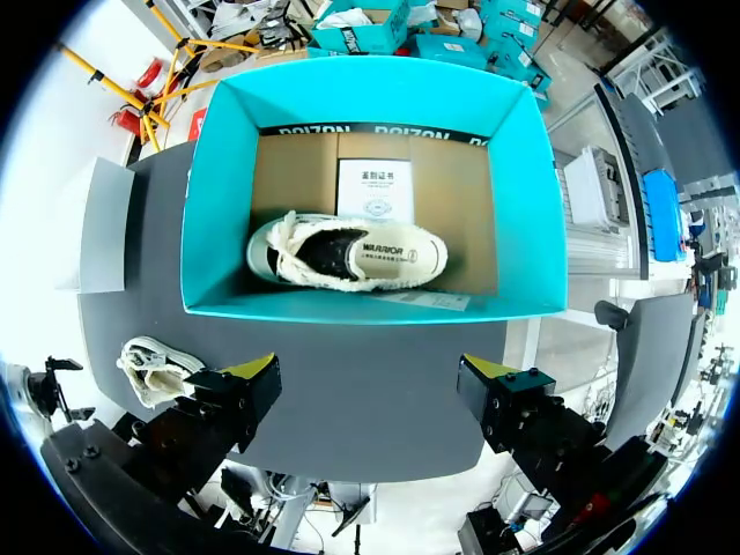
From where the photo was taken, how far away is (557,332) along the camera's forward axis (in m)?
1.012

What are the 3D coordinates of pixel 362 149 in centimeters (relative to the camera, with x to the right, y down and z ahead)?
(-1.4, -19.3, 34.2)

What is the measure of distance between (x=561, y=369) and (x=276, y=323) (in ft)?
4.945

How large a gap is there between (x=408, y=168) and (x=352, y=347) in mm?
282

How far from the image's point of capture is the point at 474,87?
0.219 metres

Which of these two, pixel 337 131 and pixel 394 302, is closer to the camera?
pixel 394 302

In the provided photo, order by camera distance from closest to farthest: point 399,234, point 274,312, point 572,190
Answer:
point 274,312
point 399,234
point 572,190

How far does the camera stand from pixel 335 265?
0.853 ft

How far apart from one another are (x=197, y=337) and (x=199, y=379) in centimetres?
38.3

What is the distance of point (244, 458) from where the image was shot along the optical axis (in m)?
0.351

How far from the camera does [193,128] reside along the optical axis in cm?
101.1

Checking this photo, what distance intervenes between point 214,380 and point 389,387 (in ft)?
1.060

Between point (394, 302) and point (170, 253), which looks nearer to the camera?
point (394, 302)

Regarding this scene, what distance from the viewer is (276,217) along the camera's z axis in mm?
344

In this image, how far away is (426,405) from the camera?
1.154 feet

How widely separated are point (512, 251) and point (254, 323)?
39.9cm

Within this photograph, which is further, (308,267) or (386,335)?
(386,335)

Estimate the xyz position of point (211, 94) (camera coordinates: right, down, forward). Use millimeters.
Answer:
(-1121, -1261, 1059)

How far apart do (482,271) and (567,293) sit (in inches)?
5.97

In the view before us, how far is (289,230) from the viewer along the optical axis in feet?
0.865

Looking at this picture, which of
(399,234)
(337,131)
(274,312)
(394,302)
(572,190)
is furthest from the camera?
(572,190)

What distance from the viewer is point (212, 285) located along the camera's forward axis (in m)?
0.244

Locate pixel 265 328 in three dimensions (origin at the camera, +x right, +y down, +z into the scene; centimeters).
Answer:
(-16.5, 8.4, 34.8)
